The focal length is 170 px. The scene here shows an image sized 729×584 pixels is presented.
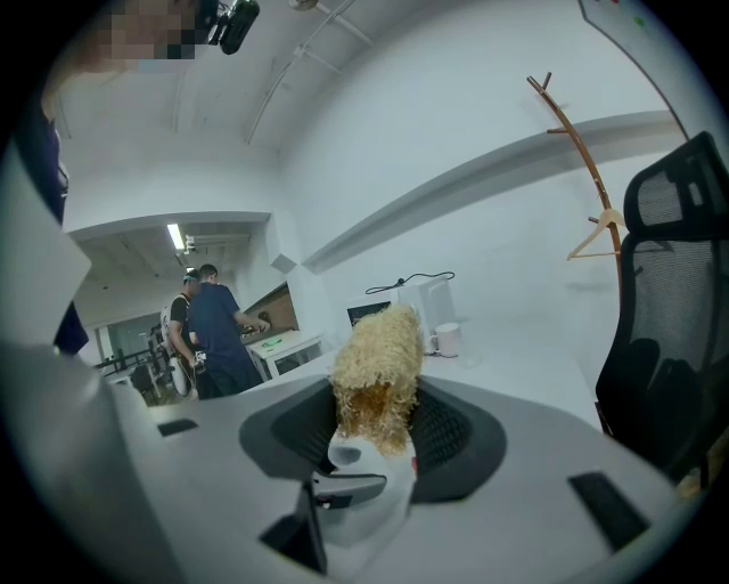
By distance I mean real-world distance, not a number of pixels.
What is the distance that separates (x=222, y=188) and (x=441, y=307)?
2.196m

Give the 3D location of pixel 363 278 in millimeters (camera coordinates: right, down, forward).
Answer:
(-40, -78, 1377)

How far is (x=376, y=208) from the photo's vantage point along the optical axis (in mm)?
1016

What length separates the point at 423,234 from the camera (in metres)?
0.988

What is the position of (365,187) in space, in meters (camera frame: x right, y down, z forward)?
(-0.025, -0.669, 1.043)

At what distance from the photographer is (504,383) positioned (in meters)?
0.295

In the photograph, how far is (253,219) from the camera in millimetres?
1666

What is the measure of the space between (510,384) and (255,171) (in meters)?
2.598

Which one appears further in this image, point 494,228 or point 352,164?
point 352,164

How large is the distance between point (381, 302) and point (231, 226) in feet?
12.884

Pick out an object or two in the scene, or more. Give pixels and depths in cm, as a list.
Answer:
- side table (287, 345): 135.1 cm

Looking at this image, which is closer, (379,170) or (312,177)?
(379,170)

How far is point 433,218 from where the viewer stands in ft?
3.041

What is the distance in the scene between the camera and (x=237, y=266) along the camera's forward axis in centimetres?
427.5

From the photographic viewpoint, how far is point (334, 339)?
178.5 centimetres

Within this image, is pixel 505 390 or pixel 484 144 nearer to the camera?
pixel 505 390

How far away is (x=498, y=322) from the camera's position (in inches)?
25.39

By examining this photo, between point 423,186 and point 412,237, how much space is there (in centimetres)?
31.7
